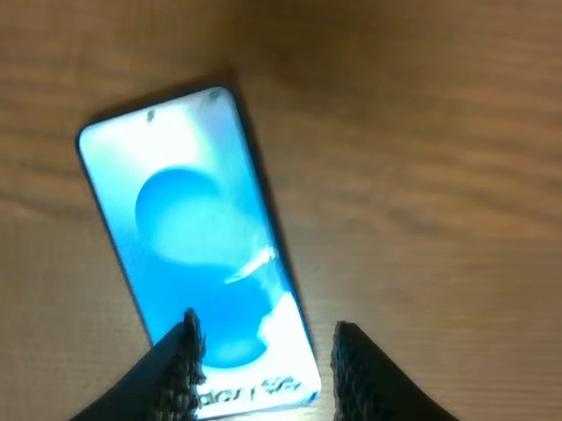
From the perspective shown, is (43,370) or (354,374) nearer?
(354,374)

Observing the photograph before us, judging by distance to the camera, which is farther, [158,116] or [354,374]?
[158,116]

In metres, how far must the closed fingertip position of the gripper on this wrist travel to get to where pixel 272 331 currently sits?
0.093

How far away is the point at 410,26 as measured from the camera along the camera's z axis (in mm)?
172

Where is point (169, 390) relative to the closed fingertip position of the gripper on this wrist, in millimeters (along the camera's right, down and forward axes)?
(-17, 0, -24)

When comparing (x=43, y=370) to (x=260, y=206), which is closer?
(x=260, y=206)

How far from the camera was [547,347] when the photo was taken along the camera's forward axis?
21.0cm

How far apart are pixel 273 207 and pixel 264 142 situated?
31 mm

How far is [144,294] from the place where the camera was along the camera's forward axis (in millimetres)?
178

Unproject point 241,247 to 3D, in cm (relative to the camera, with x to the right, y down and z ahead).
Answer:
(-1.8, 1.7, 17.5)

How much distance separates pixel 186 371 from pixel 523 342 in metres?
0.199

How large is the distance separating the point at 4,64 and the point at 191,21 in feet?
0.280

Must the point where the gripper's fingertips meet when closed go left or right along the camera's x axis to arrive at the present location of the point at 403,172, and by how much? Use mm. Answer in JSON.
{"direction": "right", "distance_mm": 63}

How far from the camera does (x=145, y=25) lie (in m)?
0.164

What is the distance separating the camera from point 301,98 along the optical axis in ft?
0.573

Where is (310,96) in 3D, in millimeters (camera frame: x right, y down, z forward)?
(14, -52, 175)

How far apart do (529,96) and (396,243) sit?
3.68 inches

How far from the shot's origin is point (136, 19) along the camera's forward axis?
16.3cm

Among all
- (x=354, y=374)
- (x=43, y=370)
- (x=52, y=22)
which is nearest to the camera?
(x=354, y=374)

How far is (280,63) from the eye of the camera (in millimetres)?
171

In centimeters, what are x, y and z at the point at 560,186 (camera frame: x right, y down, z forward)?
(13.9, -1.2, 19.2)

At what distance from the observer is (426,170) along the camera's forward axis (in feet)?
0.608

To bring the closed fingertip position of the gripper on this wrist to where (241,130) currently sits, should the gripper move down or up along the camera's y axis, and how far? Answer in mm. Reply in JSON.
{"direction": "up", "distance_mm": 69}

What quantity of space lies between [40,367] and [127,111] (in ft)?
0.460

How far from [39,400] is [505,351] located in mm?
252

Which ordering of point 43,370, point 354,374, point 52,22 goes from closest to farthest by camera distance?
point 354,374, point 52,22, point 43,370

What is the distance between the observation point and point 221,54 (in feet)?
0.553
